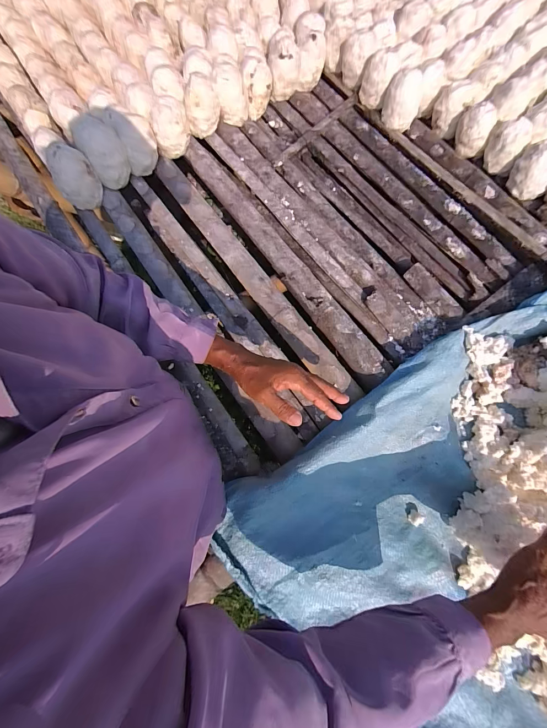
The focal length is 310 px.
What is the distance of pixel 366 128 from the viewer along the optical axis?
760 mm

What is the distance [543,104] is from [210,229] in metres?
0.732

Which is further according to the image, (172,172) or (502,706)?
(172,172)

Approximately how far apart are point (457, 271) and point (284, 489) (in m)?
0.553

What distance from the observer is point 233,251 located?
64.8 cm

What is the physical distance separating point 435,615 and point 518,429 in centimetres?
34.9

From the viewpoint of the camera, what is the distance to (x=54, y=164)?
0.601 m

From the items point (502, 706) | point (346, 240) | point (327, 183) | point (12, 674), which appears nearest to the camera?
point (12, 674)

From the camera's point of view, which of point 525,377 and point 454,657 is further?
point 525,377

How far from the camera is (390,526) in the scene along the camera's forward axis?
1.601 ft

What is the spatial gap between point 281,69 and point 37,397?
91.0cm

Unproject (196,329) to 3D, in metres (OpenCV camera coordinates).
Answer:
(-0.101, -0.046, 0.410)

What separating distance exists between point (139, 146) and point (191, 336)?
51.8 cm

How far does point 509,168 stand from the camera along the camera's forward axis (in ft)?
2.241

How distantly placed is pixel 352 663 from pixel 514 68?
1139 mm

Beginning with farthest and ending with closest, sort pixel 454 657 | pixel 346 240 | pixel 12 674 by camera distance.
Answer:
1. pixel 346 240
2. pixel 454 657
3. pixel 12 674

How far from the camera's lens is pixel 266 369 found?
16.12 inches

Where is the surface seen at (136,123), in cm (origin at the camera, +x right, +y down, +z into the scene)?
(-27.8, -48.8, 63.6)

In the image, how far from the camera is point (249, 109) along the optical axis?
74.5 cm

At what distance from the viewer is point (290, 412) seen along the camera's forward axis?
40.4cm

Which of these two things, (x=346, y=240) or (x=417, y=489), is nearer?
(x=417, y=489)

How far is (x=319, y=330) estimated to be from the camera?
1.954ft

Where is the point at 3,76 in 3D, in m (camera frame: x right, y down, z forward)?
(-0.583, -0.621, 0.677)
